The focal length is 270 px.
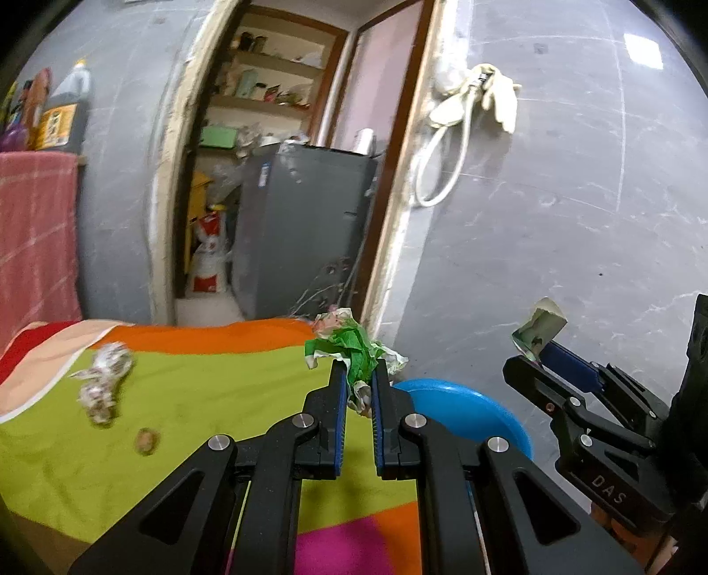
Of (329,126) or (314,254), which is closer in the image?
(314,254)

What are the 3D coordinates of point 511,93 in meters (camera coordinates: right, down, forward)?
(0.458, -0.605, 0.526)

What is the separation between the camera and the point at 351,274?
117.1cm

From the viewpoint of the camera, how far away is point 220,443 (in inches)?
2.43

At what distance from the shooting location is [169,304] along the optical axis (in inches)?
24.98

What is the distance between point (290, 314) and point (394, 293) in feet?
1.50

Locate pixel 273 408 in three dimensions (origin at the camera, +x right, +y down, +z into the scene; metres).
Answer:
(-0.073, 0.098, 0.218)

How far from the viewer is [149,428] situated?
155 mm

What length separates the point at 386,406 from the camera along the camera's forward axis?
0.09 m

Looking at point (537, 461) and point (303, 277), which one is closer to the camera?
point (537, 461)

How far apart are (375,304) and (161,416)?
2.801 feet

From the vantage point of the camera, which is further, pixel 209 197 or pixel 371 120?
pixel 209 197

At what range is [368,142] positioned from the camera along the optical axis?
3.613ft

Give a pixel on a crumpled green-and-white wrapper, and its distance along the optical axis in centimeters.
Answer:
[352,343], 12.3 centimeters

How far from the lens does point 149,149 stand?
41.8cm

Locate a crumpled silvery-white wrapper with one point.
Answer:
(104, 383)

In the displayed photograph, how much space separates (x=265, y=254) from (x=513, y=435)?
40.68 inches

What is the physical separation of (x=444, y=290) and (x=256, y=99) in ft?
5.80

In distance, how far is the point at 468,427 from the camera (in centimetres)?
45.3
